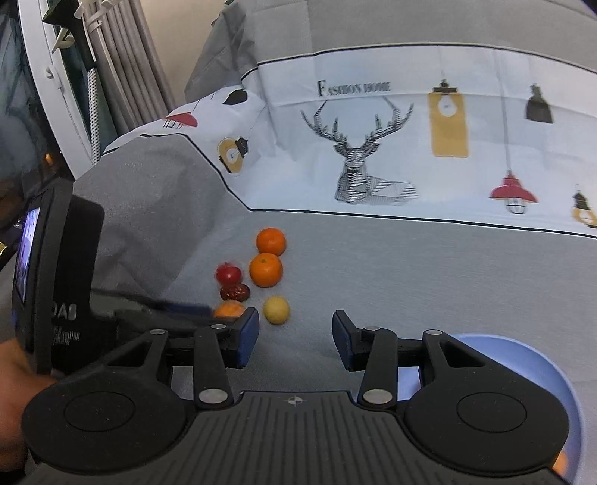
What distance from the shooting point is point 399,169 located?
0.394 metres

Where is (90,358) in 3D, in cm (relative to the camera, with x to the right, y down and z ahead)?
(-10.1, 5.3, 10.2)

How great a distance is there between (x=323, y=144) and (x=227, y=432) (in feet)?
1.553

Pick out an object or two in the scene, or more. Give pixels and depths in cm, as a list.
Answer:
- light-blue plate (522, 358): 15.1 cm

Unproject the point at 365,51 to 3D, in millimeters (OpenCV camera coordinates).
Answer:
(117, -332, 368)

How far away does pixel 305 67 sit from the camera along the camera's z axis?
416 millimetres

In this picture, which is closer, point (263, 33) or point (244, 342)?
point (244, 342)

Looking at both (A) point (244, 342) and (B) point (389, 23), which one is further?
(B) point (389, 23)

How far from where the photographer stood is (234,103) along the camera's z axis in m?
0.476

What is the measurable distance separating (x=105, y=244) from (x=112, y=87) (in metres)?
0.589

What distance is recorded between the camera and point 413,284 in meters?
0.263

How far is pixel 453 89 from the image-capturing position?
0.333 m

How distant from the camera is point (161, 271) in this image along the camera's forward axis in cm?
32.8

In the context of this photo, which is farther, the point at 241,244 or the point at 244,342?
the point at 241,244

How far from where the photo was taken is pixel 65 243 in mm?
89

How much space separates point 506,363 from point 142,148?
0.480 m

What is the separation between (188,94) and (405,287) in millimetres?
691

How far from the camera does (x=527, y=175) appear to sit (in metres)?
0.299
